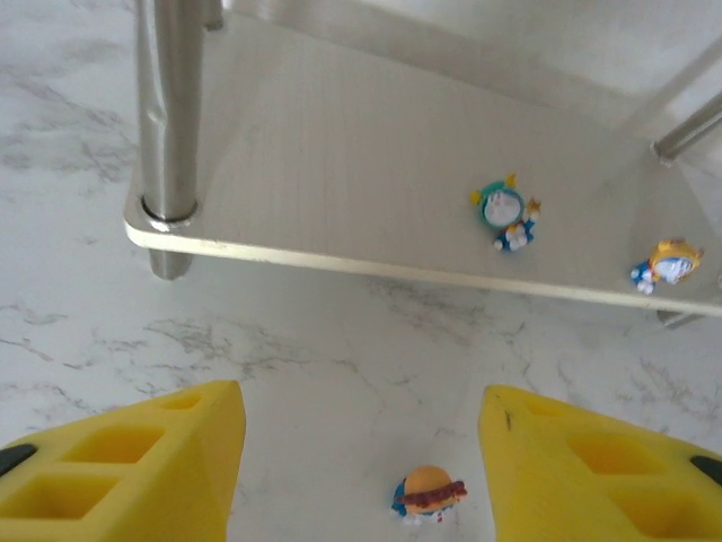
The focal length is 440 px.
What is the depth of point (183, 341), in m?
0.26
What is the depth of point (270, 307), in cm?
29.3
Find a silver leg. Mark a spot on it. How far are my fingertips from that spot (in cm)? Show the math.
Where the fingertips would meet: at (363, 407), depth ≈ 9.5 cm
Silver leg: at (169, 31), depth ≈ 14.2 cm
Ahead = object depth − fingertip depth = 14.2 − 9.5 = 4.7 cm
Right of the fingertips ≈ -6.2 cm
Down from the fingertips ≈ -10.7 cm
Distance = √(ahead² + right² + down²) = √(4.7² + (-6.2)² + (-10.7)²) = 13.2 cm
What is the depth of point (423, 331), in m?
0.33
